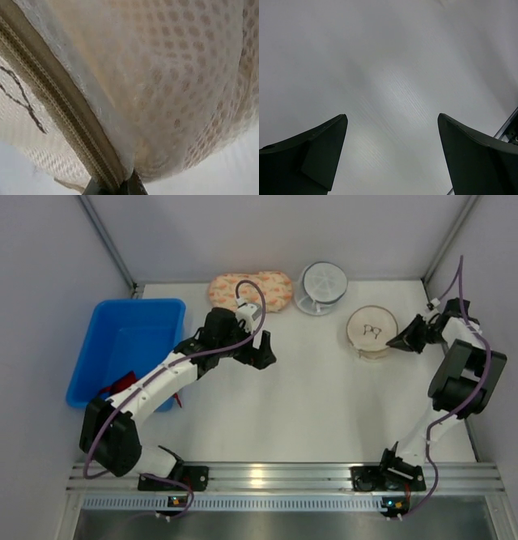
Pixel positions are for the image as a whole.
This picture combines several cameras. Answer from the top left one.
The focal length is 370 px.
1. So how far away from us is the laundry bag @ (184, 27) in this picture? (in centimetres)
11.9 centimetres
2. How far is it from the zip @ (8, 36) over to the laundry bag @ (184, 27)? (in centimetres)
5.4 centimetres
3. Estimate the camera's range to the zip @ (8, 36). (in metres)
0.095 metres
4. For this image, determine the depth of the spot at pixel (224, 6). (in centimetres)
12.4 centimetres
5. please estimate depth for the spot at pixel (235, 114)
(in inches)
5.8 inches
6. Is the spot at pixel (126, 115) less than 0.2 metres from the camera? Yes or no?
Yes
